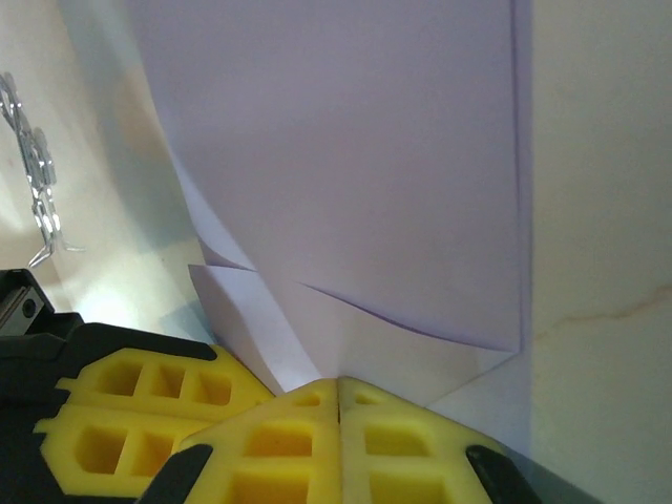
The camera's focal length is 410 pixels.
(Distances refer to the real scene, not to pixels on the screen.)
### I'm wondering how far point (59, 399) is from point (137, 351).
22 mm

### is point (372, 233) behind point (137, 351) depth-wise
no

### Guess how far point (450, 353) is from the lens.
65 mm

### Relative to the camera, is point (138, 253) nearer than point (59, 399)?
no

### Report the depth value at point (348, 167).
69 mm

